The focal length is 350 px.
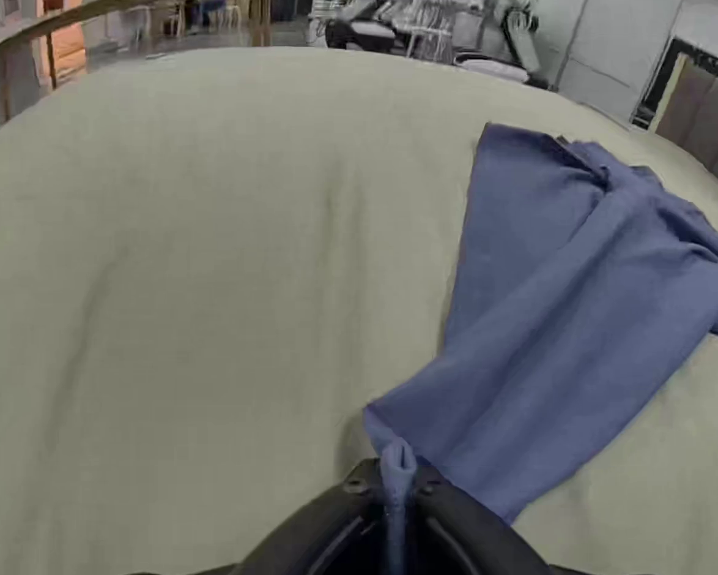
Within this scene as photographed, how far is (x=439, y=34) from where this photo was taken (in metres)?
2.487

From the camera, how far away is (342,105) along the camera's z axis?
0.389m

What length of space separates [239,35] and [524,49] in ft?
14.904

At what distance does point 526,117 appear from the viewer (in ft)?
1.645

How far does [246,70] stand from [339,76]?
0.574 feet

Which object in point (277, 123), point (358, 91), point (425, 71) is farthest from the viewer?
point (425, 71)

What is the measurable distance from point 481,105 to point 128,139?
50.2 cm

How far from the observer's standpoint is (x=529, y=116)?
0.518m

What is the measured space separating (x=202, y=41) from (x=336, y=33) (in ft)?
8.899

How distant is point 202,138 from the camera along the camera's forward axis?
29.5 centimetres

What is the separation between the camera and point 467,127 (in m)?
0.386

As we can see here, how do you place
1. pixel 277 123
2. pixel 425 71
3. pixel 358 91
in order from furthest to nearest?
pixel 425 71 > pixel 358 91 > pixel 277 123

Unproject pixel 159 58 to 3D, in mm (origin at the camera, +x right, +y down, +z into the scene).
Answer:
(-551, -622, 721)

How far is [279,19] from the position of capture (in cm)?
597.7

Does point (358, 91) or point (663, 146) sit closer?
point (358, 91)

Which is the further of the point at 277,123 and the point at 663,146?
the point at 663,146

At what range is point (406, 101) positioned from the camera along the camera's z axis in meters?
0.438

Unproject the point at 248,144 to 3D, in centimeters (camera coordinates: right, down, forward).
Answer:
(-10.0, -12.8, 28.7)

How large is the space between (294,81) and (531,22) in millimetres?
2462

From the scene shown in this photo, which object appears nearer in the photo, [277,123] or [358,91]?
[277,123]

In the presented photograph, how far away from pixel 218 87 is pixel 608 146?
2.213 feet

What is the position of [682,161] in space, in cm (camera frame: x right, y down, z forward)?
(91.9, -39.1, 67.0)

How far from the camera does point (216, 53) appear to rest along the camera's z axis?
718mm
